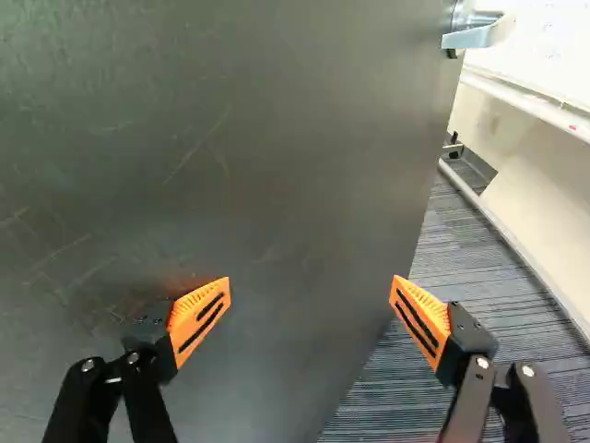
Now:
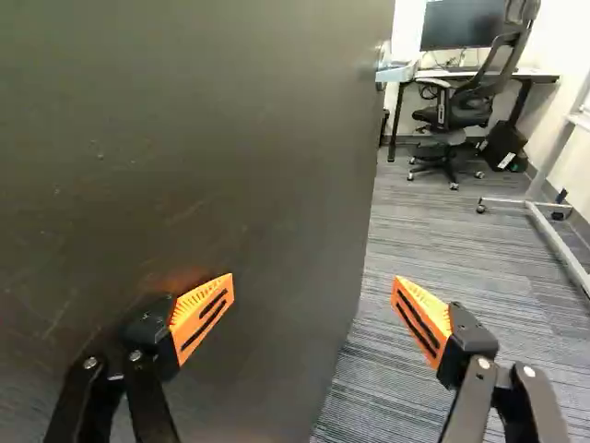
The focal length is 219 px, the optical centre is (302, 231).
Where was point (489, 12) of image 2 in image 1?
out of view
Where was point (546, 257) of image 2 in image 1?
[448, 191]
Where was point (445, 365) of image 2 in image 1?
on the gripper
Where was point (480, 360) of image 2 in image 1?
on the gripper
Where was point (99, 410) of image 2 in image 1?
on the gripper
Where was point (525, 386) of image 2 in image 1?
on the gripper
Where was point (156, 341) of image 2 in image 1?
on the gripper
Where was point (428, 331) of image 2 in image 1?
on the gripper
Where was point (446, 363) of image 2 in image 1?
on the gripper
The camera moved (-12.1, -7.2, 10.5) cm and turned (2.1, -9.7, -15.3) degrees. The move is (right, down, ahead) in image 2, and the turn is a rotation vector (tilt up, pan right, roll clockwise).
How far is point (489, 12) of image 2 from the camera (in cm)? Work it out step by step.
In image 1: out of view, so can't triangulate
Estimated depth ≈ 171.7 cm
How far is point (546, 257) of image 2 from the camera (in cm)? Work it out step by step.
In image 1: (448, 191)
Lens distortion: too large to triangulate
Estimated depth ≈ 123.6 cm
